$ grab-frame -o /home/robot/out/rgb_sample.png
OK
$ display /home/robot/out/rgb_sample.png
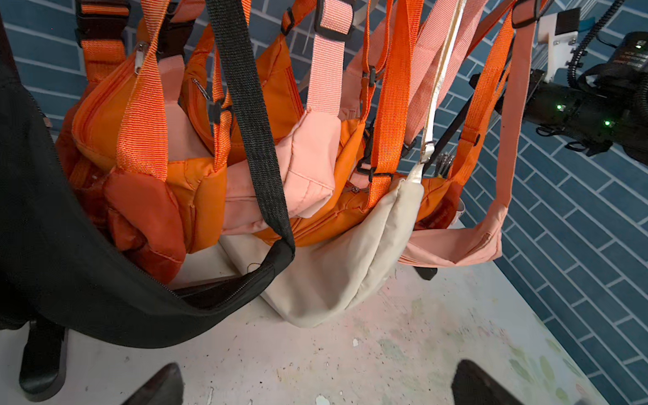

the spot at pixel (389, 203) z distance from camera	31.0 cm.
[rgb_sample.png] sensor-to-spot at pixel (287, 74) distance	37.3 cm.
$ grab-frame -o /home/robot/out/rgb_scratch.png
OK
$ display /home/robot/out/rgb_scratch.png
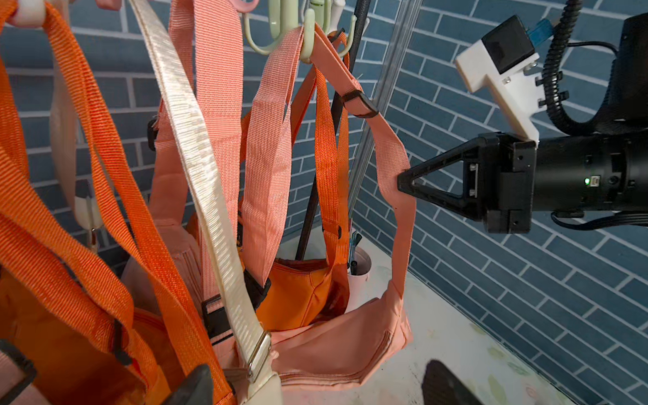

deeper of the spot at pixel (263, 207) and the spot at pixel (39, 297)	The spot at pixel (263, 207).
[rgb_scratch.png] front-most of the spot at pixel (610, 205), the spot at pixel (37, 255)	The spot at pixel (37, 255).
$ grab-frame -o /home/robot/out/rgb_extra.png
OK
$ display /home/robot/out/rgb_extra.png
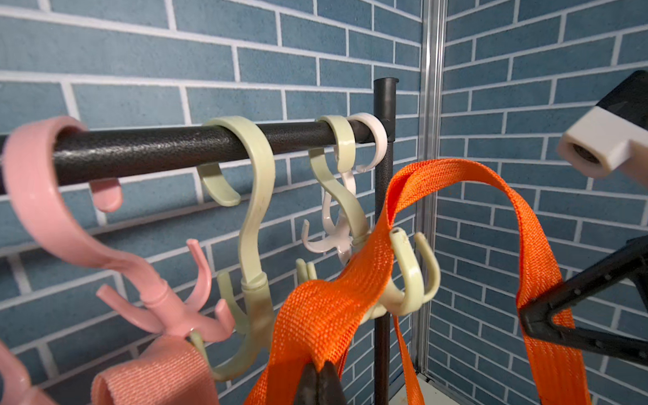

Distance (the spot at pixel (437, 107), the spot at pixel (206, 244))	50.3 cm.
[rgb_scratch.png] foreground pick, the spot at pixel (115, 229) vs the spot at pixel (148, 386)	The spot at pixel (115, 229).
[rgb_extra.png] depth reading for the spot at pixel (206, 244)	32.5 cm.
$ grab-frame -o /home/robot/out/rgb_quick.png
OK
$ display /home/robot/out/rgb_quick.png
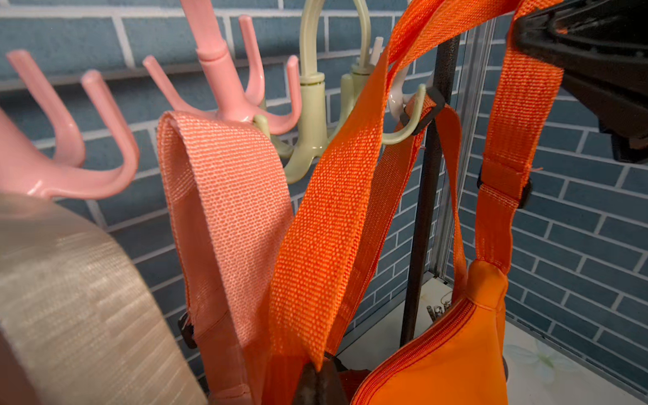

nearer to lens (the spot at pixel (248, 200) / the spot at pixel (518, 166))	The spot at pixel (248, 200).
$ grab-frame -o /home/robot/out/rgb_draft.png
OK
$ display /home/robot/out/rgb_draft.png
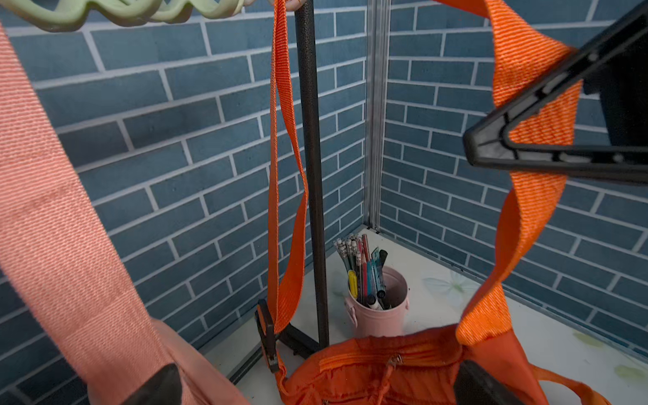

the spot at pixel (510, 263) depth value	12.9 cm.
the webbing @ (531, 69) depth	11.3 cm.
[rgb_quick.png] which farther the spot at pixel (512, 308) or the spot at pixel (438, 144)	The spot at pixel (512, 308).
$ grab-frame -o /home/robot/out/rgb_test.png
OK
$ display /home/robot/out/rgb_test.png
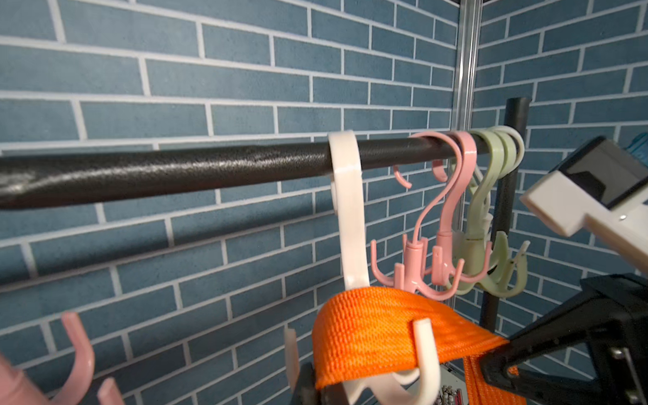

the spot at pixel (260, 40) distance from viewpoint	36.5 cm.
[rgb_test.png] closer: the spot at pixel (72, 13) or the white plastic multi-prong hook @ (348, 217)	The white plastic multi-prong hook @ (348, 217).
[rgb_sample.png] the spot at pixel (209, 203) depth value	24.1 cm.
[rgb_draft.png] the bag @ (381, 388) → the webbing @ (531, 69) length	24.8 cm.
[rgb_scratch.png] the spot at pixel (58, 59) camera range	14.1 cm.
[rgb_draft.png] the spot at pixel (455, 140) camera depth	56.1 cm.
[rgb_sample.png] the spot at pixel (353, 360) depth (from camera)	39.4 cm.
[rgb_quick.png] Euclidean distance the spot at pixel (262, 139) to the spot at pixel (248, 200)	2.5 cm.
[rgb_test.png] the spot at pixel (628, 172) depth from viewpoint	12.7 cm.
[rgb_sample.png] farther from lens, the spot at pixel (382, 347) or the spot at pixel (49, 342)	The spot at pixel (382, 347).
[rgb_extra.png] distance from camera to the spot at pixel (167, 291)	13.0 cm.
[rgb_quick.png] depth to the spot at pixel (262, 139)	11.6 cm.
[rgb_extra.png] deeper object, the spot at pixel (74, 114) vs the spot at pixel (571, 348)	The spot at pixel (74, 114).
